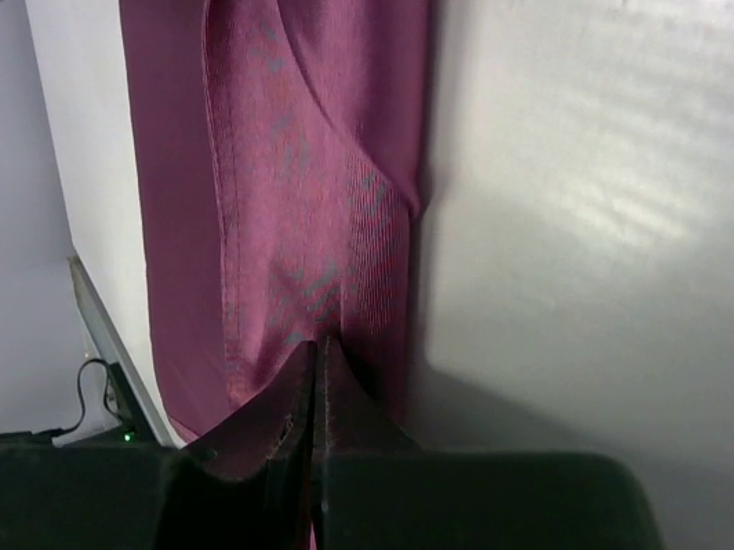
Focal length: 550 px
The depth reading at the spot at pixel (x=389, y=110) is 9.9 centimeters.
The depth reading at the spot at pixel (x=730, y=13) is 6.1 centimeters.
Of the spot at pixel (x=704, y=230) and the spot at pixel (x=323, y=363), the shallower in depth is the spot at pixel (x=704, y=230).
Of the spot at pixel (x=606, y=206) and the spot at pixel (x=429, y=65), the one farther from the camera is the spot at pixel (x=429, y=65).
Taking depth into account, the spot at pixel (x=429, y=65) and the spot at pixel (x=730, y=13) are 4.7 centimeters apart.
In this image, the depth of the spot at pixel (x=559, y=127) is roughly 8.0 centimeters.
